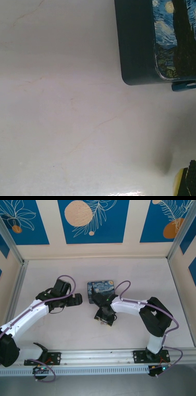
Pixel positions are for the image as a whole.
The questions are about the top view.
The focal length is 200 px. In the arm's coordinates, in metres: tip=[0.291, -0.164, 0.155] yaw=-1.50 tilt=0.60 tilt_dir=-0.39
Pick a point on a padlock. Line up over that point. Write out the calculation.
Padlock: pixel (187, 86)
Spot straight below the gripper: (48, 137)
Gap right in the image: about 0.172 m
Gap up in the image: about 0.058 m
Image right, in the arm's axes = (cos(yaw), sin(yaw)) = (cos(-1.50), sin(-1.50)) = (0.071, -0.997)
Image up, in the arm's axes = (-sin(yaw), cos(yaw)) = (0.997, 0.071)
Move = gap right * image right + gap up * image up = 0.172 * (0.071, -0.997) + 0.058 * (0.997, 0.071) = (0.070, -0.167) m
Goal = tip + move = (0.291, -0.164) + (0.070, -0.167) = (0.361, -0.331) m
Distance to move = sqrt(0.070^2 + (-0.167)^2) = 0.181 m
Lined up to begin with (within 0.02 m)? 0.181 >= 0.02, so no
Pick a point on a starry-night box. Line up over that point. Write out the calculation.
Starry-night box: pixel (184, 23)
Spot straight below the gripper: (48, 137)
Gap right in the image: about 0.119 m
Gap up in the image: about 0.110 m
Image right, in the arm's axes = (cos(yaw), sin(yaw)) = (cos(-1.50), sin(-1.50)) = (0.071, -0.997)
Image up, in the arm's axes = (-sin(yaw), cos(yaw)) = (0.997, 0.071)
Move = gap right * image right + gap up * image up = 0.119 * (0.071, -0.997) + 0.110 * (0.997, 0.071) = (0.118, -0.111) m
Goal = tip + move = (0.291, -0.164) + (0.118, -0.111) = (0.409, -0.275) m
Distance to move = sqrt(0.118^2 + (-0.111)^2) = 0.162 m
Lined up to begin with (within 0.02 m)? 0.162 >= 0.02, so no
